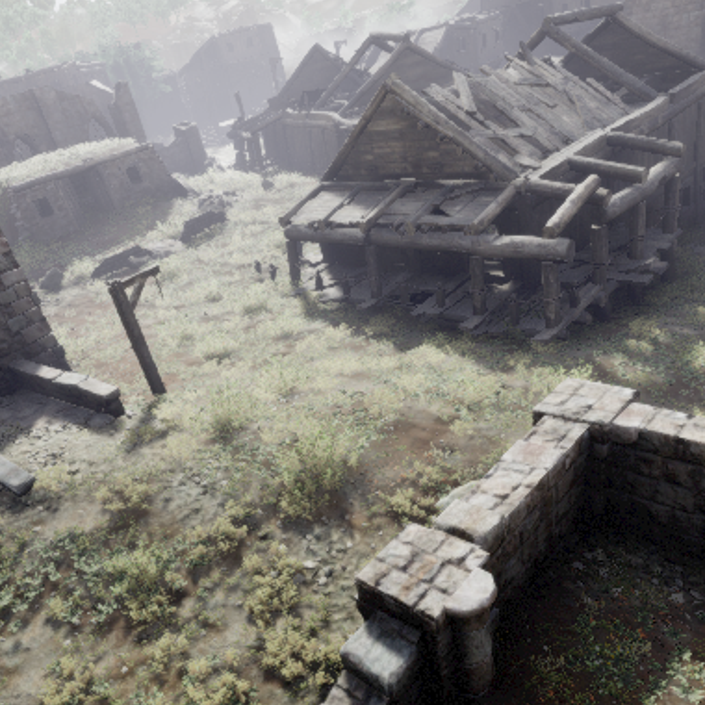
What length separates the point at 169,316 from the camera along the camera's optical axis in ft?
75.4

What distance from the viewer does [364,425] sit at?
13.3 metres

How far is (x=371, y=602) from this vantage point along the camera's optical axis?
7448 mm

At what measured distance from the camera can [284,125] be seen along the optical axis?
42266mm

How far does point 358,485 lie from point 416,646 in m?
5.16

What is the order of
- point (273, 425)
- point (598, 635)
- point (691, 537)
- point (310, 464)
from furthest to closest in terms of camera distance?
point (273, 425)
point (310, 464)
point (691, 537)
point (598, 635)

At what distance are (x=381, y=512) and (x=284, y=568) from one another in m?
2.31

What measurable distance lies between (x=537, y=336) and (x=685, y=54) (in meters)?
17.6

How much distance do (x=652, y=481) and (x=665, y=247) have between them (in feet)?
41.5

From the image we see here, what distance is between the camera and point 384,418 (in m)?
13.5

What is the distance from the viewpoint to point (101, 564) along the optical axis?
1021 centimetres

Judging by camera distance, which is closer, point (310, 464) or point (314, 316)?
point (310, 464)

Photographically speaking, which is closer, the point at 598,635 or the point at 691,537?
the point at 598,635

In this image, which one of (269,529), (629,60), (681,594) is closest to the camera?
(681,594)

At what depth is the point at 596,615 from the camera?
28.9ft

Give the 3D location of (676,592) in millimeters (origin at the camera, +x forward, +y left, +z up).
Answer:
(9113, -5111, -3832)

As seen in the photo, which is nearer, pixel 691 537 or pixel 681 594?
pixel 681 594

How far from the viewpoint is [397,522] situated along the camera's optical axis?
1106 cm

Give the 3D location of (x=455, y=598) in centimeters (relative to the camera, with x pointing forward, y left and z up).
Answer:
(691, -125, -301)

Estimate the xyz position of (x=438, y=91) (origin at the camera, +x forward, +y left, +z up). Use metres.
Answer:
(21.32, -2.79, 8.38)

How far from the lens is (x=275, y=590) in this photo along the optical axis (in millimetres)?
9705

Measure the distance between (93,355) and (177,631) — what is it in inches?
518

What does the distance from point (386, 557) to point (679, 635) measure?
15.0ft
